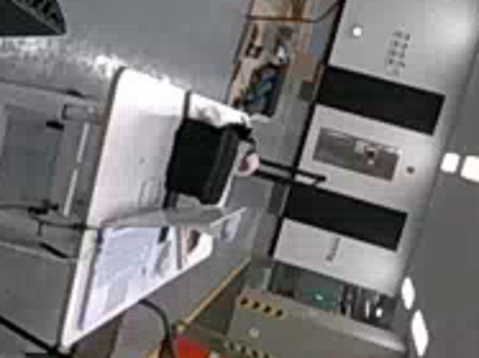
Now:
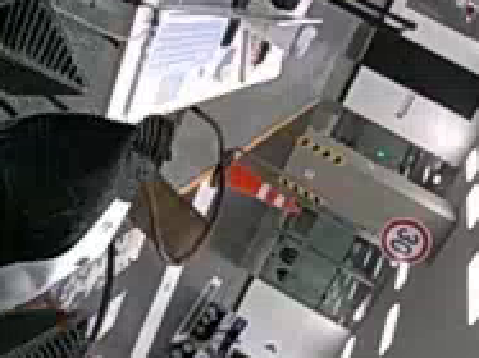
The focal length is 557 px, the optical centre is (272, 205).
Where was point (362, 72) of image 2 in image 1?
[286, 225]
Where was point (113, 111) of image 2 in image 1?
[69, 329]
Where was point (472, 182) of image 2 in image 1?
[412, 310]
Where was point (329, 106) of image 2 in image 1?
[260, 262]
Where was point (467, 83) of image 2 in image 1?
[384, 218]
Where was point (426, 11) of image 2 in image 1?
[332, 161]
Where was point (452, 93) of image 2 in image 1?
[372, 229]
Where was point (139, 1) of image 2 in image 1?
[84, 226]
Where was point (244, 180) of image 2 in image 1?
[192, 353]
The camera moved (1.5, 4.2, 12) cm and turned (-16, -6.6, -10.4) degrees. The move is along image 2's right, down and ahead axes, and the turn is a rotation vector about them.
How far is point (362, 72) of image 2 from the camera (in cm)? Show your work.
Same point in image 1: (286, 225)
Lens distortion: small
Corrected for the turn = (286, 225) rotated by (16, 6.6, 10.4) degrees = (363, 75)
Parallax in y = 75 - 72 = 3 px, too small to triangulate
Depth by eye ≈ 998.0 cm
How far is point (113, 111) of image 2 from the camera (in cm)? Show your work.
Same point in image 1: (69, 329)
Lens distortion: small
Corrected for the turn = (69, 329) rotated by (16, 6.6, 10.4) degrees = (137, 140)
Parallax in y = 140 - 111 = 29 px
Pixels from centre = 140 - 205 = -65 px
Depth = (focal length * move down - pixels from centre * move ahead) / parallax = (557 * 4.2 - (-65) * 12) / 29 = (2339.4 - (-780)) / 29 = 3119.4 / 29 = 107.6 cm
